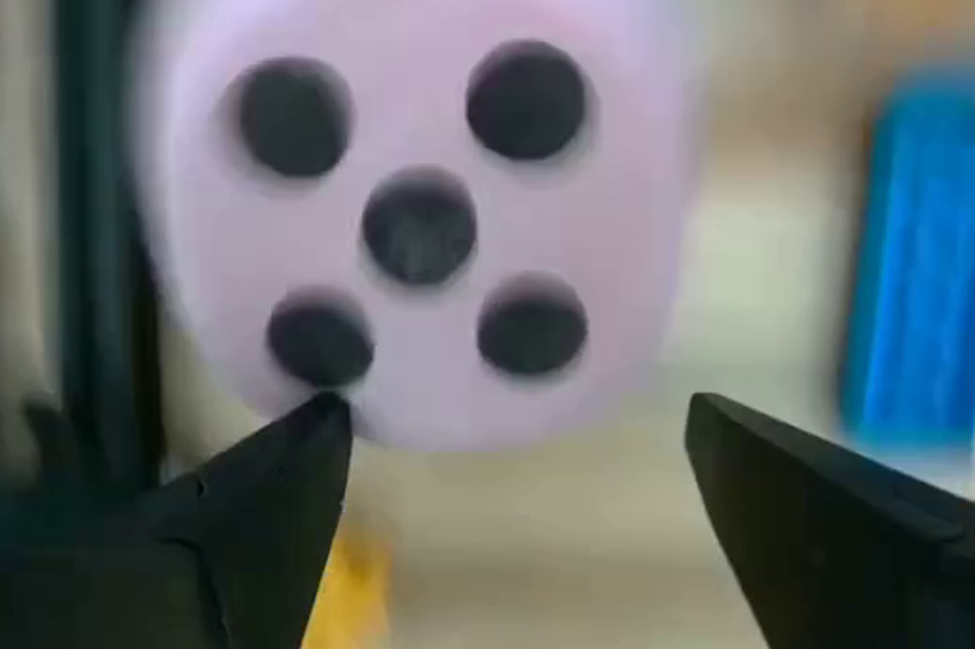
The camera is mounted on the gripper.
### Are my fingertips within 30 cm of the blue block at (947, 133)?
Yes

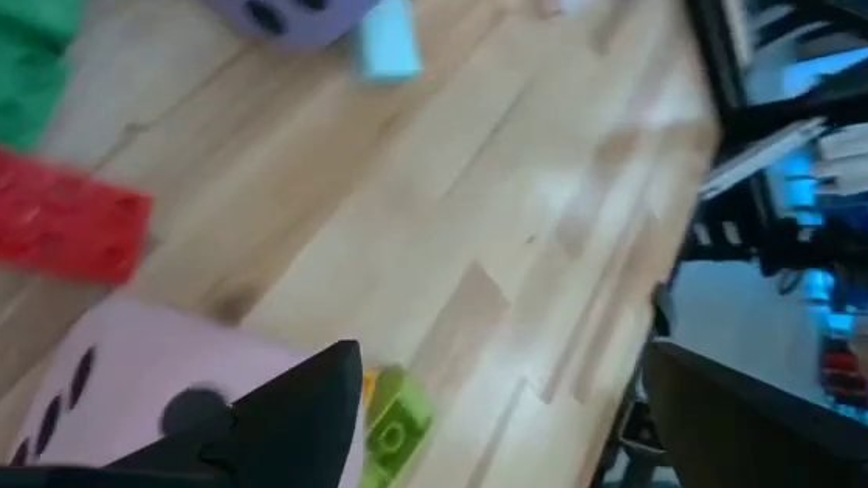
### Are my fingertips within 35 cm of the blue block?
Yes

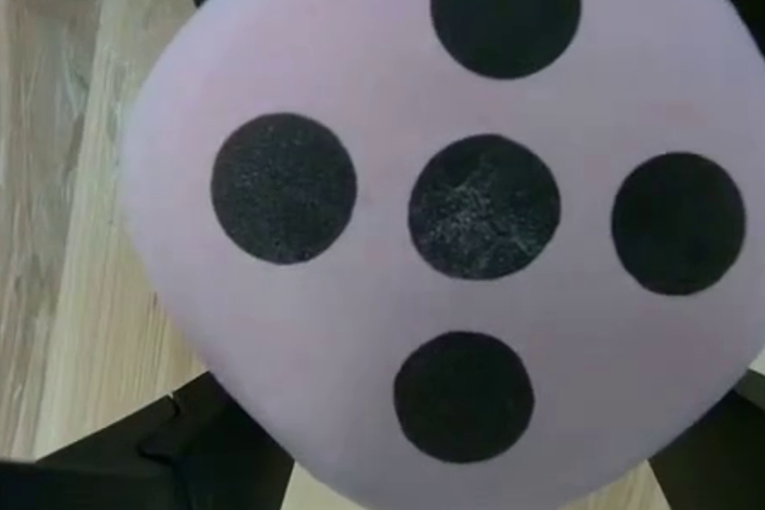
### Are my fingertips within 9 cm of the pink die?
Yes

